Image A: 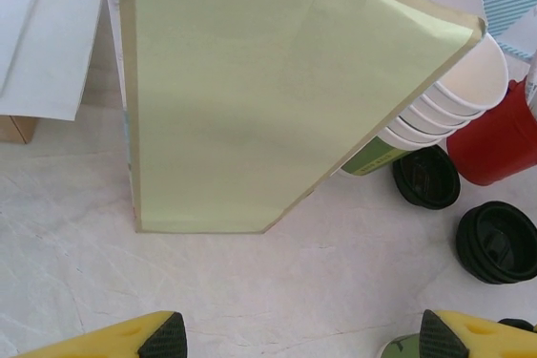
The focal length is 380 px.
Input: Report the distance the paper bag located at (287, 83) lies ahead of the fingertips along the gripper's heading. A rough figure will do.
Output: 7 centimeters
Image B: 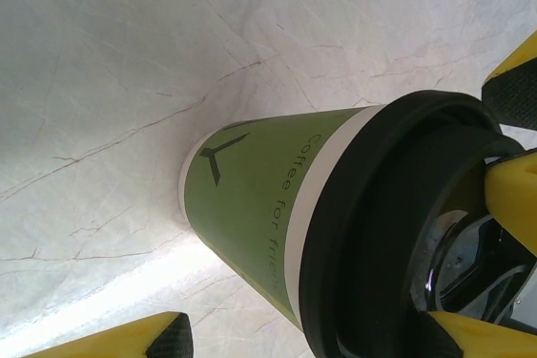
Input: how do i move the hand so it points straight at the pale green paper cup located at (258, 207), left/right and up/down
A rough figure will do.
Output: left: 1 centimeter, then up: 2 centimeters
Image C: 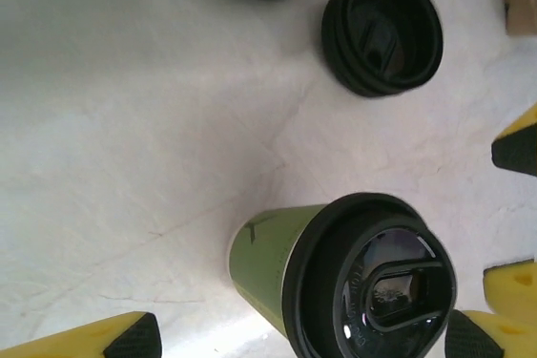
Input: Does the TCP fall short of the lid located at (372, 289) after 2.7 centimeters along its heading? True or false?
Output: true
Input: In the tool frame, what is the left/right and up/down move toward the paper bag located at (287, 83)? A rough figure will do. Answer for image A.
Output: left: 1 centimeter, then up: 5 centimeters
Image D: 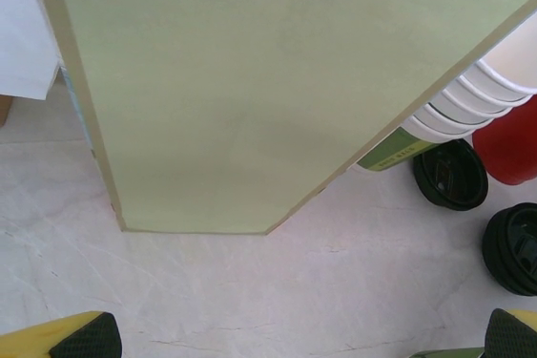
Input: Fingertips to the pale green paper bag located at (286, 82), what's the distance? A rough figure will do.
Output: 7 centimeters
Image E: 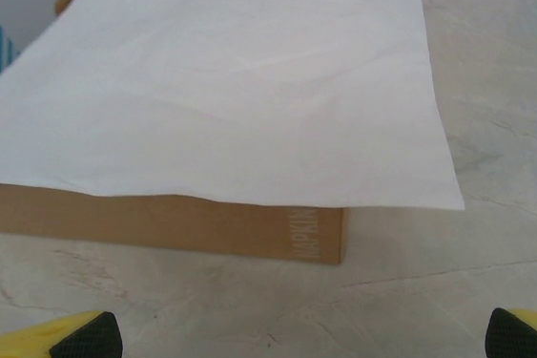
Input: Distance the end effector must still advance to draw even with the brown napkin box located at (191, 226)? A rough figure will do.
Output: 8 centimeters
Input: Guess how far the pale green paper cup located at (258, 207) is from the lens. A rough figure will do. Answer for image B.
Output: 11 centimeters
